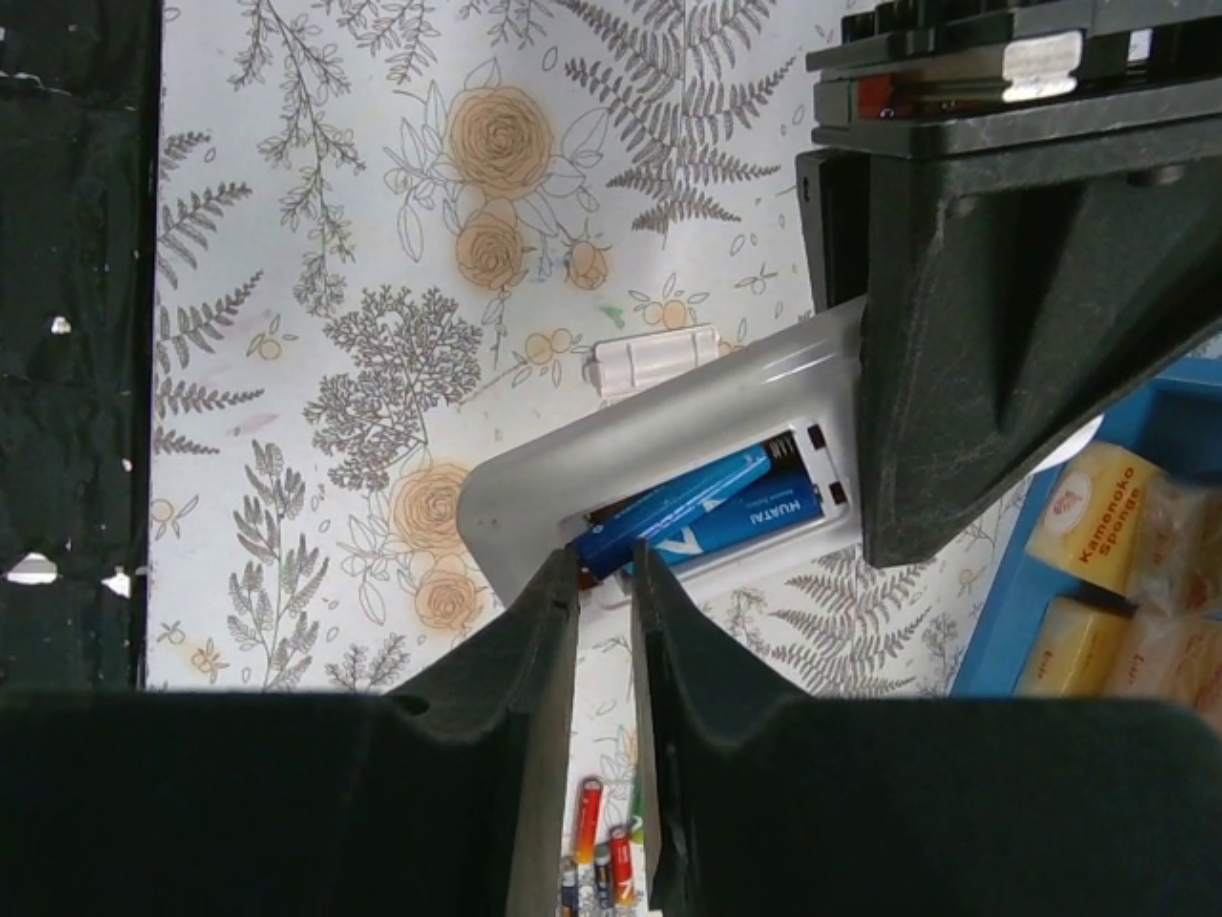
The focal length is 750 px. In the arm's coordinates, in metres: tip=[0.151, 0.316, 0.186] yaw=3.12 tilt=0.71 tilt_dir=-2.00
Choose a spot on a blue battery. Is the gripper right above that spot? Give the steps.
Blue battery: pixel (697, 491)
Going straight down, the gripper lands at: (598, 556)
Error right in the picture ~ 0.019 m
Error up in the picture ~ 0.013 m
Picture right, in the arm's axes = (cos(yaw), sin(yaw)) = (cos(3.12), sin(3.12)) = (-1.000, 0.022)
Picture up, in the arm's axes = (-sin(yaw), cos(yaw)) = (-0.022, -1.000)
Move = error right * picture right + error up * picture up = 0.019 * (-1.000, 0.022) + 0.013 * (-0.022, -1.000) = (-0.019, -0.013) m
Goal = tip + move = (0.151, 0.316) + (-0.019, -0.013) = (0.132, 0.303) m
Length of the move = sqrt((-0.019)**2 + (-0.013)**2) = 0.023 m
Lined up (within 0.02 m)? 0.023 >= 0.02, so no
